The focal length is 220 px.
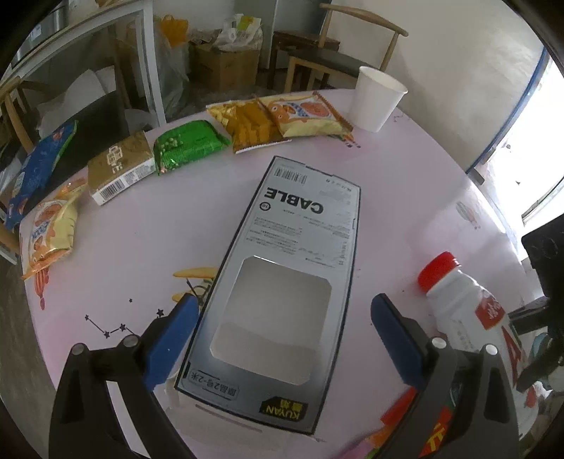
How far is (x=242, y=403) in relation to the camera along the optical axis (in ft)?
0.28

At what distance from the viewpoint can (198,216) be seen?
170mm

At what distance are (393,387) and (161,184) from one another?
26.8cm

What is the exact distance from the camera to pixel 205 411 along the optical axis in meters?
0.10

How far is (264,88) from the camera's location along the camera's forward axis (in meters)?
1.23

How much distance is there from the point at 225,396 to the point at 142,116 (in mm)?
1211

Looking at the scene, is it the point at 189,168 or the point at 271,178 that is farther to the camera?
the point at 189,168

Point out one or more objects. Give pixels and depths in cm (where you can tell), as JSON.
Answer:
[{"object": "green pack", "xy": [186, 144], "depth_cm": 18.3}, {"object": "bottle", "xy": [465, 317]}, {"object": "pink round table", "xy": [123, 247], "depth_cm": 14.6}, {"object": "white paper cup", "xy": [375, 99], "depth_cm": 23.1}, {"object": "gold box", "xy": [119, 165], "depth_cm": 15.4}, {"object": "flat grey box marked CABLE", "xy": [300, 226]}]

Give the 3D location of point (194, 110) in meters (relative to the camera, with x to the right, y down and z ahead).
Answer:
(-0.500, -0.729, 1.022)

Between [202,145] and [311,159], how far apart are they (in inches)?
4.46

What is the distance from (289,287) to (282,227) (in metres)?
0.04

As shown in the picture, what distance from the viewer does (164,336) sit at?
0.230 ft

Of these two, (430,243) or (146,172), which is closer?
(146,172)

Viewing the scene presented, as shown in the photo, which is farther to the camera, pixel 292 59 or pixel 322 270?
pixel 292 59

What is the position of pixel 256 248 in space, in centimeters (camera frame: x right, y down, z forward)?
(-1.5, 0.7, 13.3)

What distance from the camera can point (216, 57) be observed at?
947mm

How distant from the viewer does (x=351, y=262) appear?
0.456ft

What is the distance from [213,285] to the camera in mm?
122
